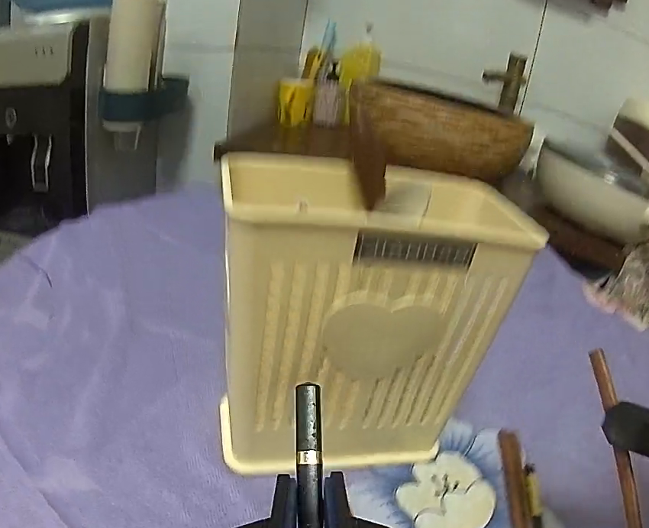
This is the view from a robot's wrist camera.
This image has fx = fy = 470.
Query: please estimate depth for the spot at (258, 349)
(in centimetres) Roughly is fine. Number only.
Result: 20
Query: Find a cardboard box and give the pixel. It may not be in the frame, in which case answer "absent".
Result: absent
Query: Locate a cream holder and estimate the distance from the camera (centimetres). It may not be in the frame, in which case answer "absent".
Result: (358, 326), 20 centimetres
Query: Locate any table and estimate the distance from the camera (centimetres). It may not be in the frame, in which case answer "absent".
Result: (69, 387), 27 centimetres
